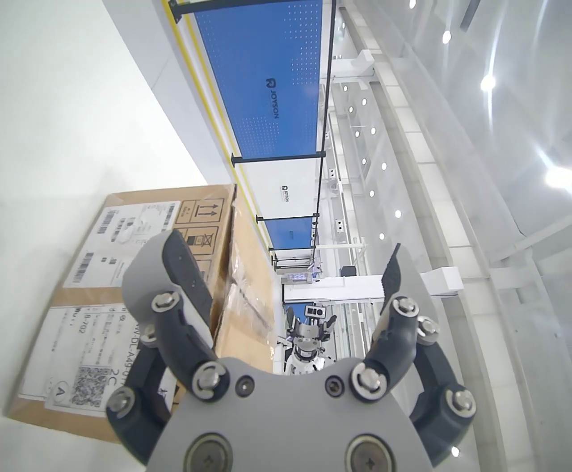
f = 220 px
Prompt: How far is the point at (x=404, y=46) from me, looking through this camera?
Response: around 8027 millimetres

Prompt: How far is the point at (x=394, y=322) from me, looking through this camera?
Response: around 75 millimetres

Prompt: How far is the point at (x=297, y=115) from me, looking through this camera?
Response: around 2119 millimetres

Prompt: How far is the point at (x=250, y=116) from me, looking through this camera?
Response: around 2141 millimetres

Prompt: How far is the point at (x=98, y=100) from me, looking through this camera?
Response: around 243 millimetres

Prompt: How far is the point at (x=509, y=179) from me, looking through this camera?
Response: around 5246 millimetres

